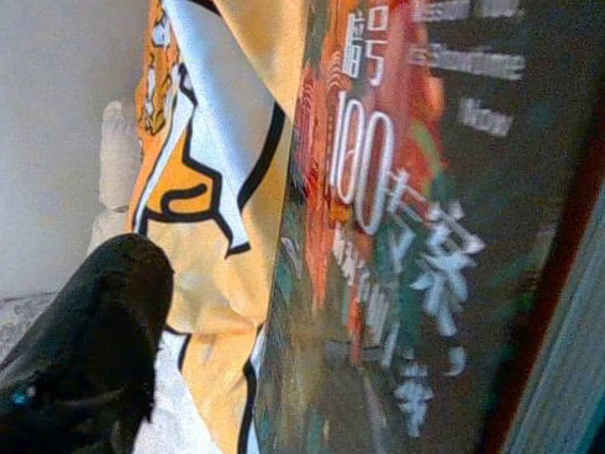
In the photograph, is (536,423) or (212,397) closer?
(536,423)

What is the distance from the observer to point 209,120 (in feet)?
0.757

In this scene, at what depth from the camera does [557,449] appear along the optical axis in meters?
0.060

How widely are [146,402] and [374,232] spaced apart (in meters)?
0.046

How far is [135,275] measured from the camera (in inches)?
3.40

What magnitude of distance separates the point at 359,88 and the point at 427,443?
2.61 inches

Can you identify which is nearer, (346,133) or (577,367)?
(577,367)

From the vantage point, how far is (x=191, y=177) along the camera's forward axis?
27.1cm

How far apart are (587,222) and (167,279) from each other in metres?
0.073

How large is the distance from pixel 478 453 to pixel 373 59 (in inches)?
2.70

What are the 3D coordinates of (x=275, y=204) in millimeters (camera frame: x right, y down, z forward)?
(-12, -10, 222)

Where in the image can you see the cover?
(406, 214)

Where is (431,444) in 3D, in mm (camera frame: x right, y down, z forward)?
(17, 29, 68)

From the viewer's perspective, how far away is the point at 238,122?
0.229 meters

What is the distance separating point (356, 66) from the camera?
0.106 metres

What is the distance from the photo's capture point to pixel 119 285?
0.262 feet

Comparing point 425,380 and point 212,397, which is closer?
point 425,380

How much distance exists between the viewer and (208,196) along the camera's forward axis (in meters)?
0.264
